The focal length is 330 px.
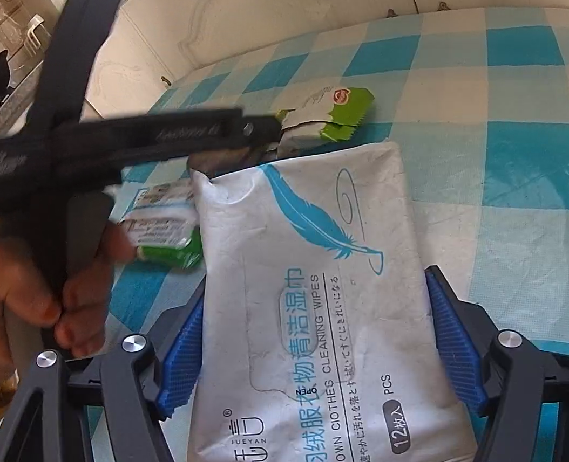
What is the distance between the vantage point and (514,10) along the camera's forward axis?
18.0 centimetres

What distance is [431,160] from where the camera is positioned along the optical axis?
0.498ft

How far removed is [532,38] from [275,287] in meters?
0.24

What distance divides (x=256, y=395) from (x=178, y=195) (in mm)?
163

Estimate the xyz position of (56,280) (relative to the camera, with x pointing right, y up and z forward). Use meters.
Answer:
(-0.107, -0.026, 0.128)

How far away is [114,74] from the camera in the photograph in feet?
1.84

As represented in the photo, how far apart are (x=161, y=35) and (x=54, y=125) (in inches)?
16.31

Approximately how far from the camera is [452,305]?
0.287 ft

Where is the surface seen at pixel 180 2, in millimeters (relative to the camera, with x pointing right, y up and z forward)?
(-149, 290, 346)

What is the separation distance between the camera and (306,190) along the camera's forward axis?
0.13 m

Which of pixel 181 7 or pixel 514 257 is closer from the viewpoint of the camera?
pixel 514 257

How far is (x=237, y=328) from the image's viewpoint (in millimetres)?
100

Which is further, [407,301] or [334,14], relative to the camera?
[334,14]

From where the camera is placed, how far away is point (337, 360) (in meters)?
0.10

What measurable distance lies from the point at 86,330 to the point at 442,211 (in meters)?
0.18

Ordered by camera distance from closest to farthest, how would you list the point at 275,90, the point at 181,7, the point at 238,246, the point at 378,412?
1. the point at 378,412
2. the point at 238,246
3. the point at 275,90
4. the point at 181,7

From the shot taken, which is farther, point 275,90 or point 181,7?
point 181,7

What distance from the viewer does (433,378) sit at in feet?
0.29

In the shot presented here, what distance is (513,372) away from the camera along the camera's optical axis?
0.06 m

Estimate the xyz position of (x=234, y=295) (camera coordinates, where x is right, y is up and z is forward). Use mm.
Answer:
(-16, -21, 105)

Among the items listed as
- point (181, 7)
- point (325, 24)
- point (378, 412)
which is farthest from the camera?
point (181, 7)

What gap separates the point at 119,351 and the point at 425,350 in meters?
0.09

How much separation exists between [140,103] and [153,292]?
21.95 inches
